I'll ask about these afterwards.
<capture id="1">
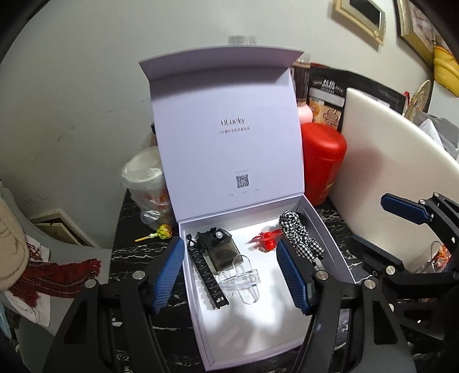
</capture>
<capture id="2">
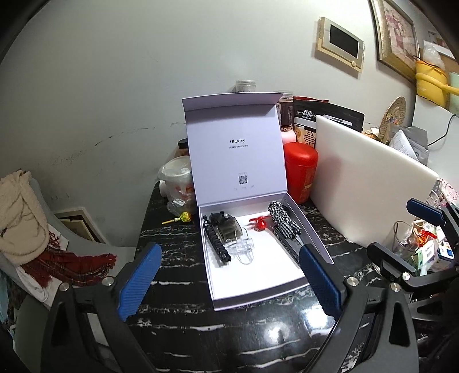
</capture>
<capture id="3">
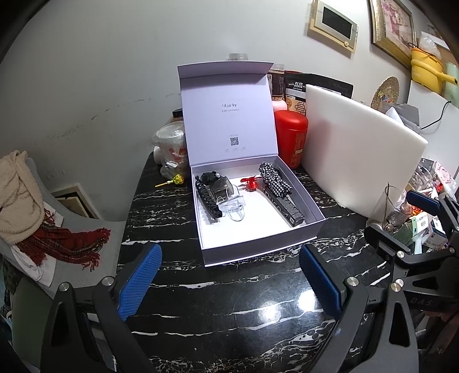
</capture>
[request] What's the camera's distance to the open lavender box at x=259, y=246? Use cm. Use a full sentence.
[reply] The range from the camera to the open lavender box at x=259, y=246 is 28.0 centimetres.
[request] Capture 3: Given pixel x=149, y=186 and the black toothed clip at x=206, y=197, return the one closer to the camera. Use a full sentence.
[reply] Pixel x=149, y=186 and the black toothed clip at x=206, y=197 differ in depth, and the closer of them is the black toothed clip at x=206, y=197.
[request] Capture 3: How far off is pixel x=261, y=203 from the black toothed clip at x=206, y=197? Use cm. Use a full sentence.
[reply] Measured in 3D, the distance from the black toothed clip at x=206, y=197 to pixel x=261, y=203 is 12.1 centimetres.
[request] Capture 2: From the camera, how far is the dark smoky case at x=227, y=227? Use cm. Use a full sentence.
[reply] The depth of the dark smoky case at x=227, y=227 is 37.5 centimetres.
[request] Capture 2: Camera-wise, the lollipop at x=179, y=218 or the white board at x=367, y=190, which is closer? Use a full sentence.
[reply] Of the two, the lollipop at x=179, y=218 and the white board at x=367, y=190, the one nearest the camera is the white board.
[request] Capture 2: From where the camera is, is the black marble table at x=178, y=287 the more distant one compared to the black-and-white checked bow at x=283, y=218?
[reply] no
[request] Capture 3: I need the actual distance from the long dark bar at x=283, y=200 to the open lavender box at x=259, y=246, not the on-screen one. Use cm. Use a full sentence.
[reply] The Euclidean distance from the long dark bar at x=283, y=200 to the open lavender box at x=259, y=246 measures 12.9 centimetres.
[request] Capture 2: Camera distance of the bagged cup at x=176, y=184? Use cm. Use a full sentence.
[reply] From the lens, the bagged cup at x=176, y=184 is about 39.7 centimetres away.
